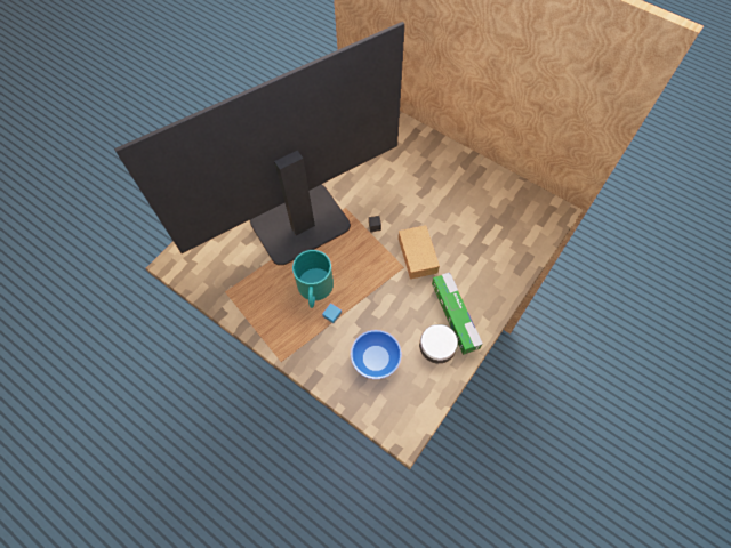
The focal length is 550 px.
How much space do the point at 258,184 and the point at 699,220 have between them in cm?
214.8

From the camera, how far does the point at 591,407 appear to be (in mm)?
2113

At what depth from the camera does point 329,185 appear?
4.835 feet

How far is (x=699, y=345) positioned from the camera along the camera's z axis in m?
2.217

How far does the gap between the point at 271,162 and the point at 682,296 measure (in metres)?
1.935

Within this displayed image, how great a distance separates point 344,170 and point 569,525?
1.482 meters

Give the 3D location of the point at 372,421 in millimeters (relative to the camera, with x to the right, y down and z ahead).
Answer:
(16, 318, 1194)

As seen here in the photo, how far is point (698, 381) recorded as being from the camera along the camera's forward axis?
7.057 ft

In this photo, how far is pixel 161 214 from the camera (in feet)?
3.618

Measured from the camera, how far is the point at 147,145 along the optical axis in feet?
3.116

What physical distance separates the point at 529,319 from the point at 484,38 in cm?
132.8

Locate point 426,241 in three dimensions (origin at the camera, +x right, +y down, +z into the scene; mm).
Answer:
(148, -79, 1348)

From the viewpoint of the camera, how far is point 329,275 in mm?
1259

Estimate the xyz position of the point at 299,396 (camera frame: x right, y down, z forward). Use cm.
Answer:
(-25.4, 47.4, 214.4)

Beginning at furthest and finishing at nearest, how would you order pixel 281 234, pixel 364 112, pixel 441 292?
pixel 281 234
pixel 441 292
pixel 364 112

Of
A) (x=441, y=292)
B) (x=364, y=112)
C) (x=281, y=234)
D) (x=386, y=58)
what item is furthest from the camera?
(x=281, y=234)

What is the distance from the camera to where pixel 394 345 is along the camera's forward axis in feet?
4.090

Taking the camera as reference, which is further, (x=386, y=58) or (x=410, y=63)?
(x=410, y=63)

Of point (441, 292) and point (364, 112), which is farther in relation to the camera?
point (441, 292)

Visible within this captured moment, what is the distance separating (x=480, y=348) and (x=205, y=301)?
65.6 centimetres

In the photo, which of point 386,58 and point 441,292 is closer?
point 386,58

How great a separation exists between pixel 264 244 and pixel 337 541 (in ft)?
3.746

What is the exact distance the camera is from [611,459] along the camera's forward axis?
2026 mm
